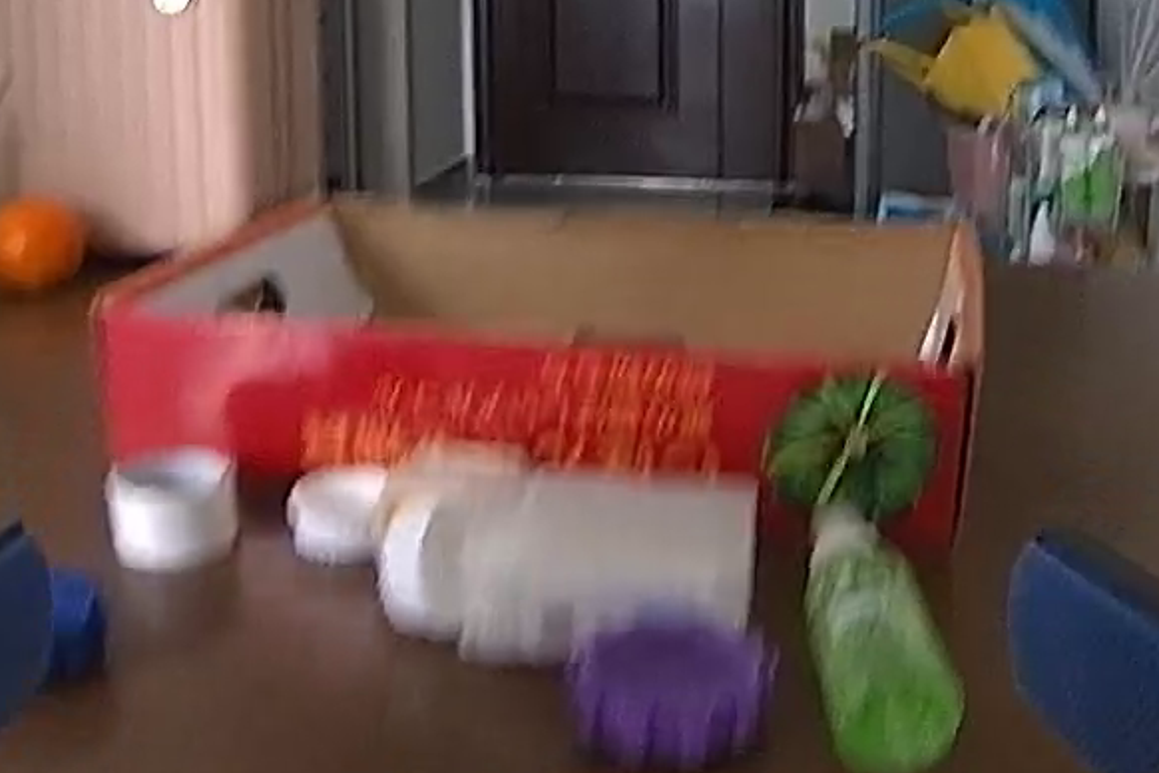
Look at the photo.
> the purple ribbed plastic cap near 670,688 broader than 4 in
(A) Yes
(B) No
B
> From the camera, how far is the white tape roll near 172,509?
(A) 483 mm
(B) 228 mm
A
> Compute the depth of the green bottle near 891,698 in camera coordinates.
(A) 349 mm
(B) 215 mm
A
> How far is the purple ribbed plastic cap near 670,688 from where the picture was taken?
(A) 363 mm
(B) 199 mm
A
